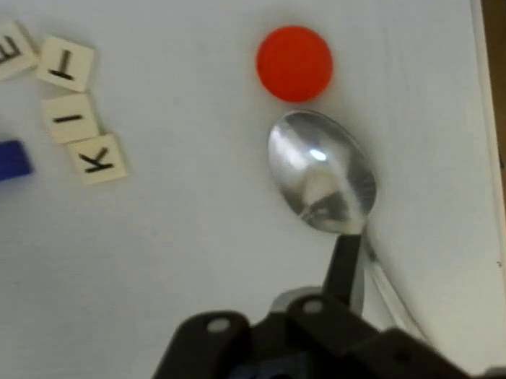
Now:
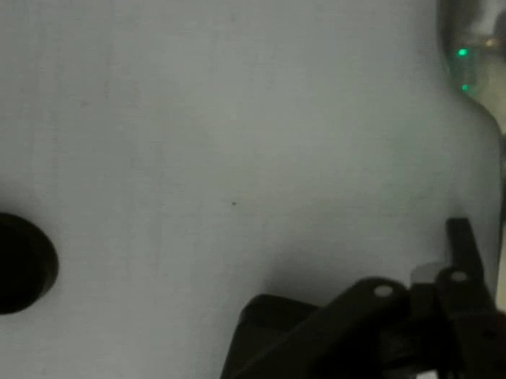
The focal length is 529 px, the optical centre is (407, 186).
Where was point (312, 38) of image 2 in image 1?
[224, 237]
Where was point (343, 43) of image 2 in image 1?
[243, 233]
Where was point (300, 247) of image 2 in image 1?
hidden
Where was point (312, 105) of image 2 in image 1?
[241, 273]
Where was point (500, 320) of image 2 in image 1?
on the gripper
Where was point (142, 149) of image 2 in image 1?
[153, 338]
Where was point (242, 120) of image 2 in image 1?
[204, 298]
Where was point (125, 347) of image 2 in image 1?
out of view
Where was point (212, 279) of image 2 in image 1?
out of view
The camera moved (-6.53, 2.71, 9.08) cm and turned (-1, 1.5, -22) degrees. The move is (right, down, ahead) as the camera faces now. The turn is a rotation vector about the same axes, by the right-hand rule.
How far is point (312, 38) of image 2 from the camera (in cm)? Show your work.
Match in image 1: (224, 237)
Lens distortion: small
Without the rotation = (224, 237) rotated by (1, -1.5, 22) degrees = (205, 153)
Disparity in y = 153 - 38 = 115 px
Pixels from centre = 153 - 186 = -33 px
Depth = (focal length × move down - pixels from centre × move ahead) / disparity = (529 × 2.71 - (-33) × 9.08) / 115 = (1433.59 - (-299.64)) / 115 = 1733.23 / 115 = 15.1 cm
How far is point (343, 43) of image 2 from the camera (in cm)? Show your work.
Match in image 1: (243, 233)
Lens distortion: small
Without the rotation = (243, 233) rotated by (1, -1.5, 22) degrees = (224, 156)
Disparity in x = 224 - 343 = -119 px
Pixels from centre = 224 - 407 = -183 px
Depth = (focal length × move right - pixels from centre × move ahead) / disparity = (529 × (-6.53) - (-183) × 9.08) / (-119) = (-3454.37 - (-1661.64)) / (-119) = -1792.73 / (-119) = 15.1 cm
